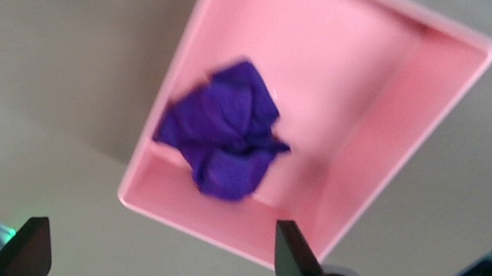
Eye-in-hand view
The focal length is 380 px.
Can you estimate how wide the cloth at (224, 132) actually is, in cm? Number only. 13.7
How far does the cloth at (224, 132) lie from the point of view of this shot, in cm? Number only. 47.4
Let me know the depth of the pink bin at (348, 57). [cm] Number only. 43.9
